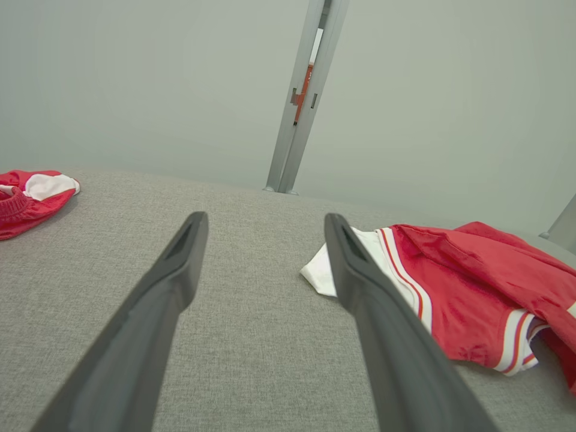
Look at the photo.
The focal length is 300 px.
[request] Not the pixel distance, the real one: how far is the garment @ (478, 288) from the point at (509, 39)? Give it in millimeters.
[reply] Around 718 mm, point to point.
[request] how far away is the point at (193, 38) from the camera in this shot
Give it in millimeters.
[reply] Somewhere near 586 mm.
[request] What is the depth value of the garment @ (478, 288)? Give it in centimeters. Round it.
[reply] 31 cm, roughly.
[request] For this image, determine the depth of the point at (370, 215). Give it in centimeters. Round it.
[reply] The depth is 49 cm.
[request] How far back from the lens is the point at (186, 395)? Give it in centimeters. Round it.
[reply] Roughly 18 cm from the viewpoint.
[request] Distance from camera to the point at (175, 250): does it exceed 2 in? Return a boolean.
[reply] true
